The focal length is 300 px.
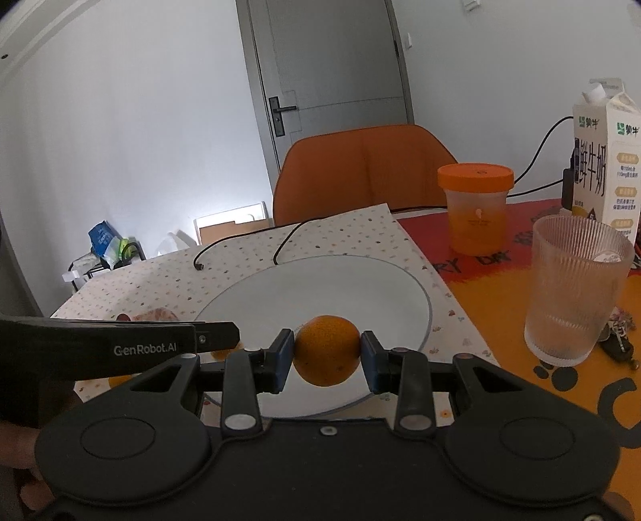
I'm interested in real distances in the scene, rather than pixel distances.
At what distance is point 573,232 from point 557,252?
0.075 metres

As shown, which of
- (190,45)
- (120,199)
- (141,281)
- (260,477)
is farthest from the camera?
(120,199)

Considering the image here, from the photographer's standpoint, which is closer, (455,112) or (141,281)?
(141,281)

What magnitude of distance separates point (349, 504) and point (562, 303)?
7.78 inches

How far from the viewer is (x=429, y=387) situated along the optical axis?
70 mm

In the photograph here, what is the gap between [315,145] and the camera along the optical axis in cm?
71.1

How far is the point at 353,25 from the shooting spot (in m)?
1.295

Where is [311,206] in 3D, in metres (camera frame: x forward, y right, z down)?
(0.694, -0.043, -0.137)

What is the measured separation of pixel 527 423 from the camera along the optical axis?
4.8 centimetres

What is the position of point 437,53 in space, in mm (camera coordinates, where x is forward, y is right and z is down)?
(1022, 482, -938)

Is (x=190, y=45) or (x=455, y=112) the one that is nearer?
(x=455, y=112)

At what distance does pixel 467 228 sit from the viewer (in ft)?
1.126

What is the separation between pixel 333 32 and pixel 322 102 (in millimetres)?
446

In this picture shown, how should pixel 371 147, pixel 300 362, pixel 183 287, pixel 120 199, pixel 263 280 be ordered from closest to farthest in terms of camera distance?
pixel 300 362 < pixel 263 280 < pixel 183 287 < pixel 371 147 < pixel 120 199

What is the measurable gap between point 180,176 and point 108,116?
0.724 m

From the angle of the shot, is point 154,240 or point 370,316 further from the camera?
point 154,240

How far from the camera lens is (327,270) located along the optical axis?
0.321 meters

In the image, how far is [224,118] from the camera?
1499 millimetres

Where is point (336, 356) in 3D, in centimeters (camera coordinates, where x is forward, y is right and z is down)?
(12.0, 0.3, 3.8)

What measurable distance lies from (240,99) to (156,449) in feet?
5.859

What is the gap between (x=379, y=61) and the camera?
1.405 m

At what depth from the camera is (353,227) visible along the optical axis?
0.492 m

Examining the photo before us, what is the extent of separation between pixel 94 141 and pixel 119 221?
0.609 metres
